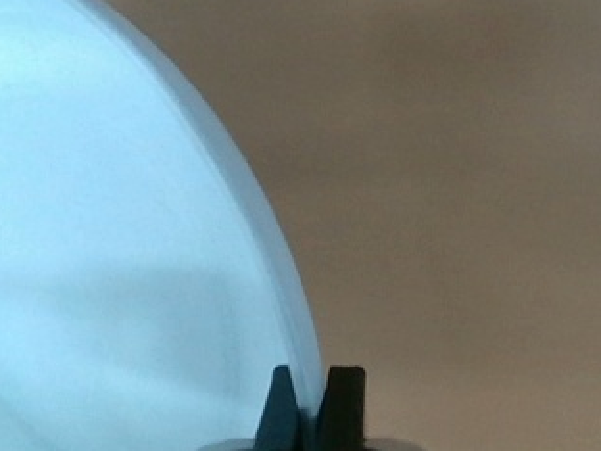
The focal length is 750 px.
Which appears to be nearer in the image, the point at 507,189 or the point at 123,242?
the point at 123,242

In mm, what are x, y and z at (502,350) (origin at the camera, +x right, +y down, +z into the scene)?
(118, 72, 435)

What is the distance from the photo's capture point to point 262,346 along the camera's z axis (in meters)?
0.198

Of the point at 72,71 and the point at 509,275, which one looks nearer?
the point at 72,71

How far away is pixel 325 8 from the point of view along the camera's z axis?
37.8 centimetres

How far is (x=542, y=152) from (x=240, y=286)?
233mm

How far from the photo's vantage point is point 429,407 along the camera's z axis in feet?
1.540

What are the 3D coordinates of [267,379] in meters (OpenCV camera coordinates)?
(-0.008, 0.039, 0.199)

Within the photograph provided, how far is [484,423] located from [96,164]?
339mm

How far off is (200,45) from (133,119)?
0.778 feet

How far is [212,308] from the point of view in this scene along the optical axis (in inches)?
8.06

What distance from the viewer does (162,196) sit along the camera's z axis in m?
0.195

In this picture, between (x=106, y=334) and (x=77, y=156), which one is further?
(x=106, y=334)

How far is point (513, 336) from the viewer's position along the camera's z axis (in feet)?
1.406

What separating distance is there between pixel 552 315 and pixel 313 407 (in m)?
0.300

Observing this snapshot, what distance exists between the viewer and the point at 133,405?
0.235 metres

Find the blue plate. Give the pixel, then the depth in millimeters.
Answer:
[18, 246], 229 millimeters

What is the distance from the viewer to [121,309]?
223mm
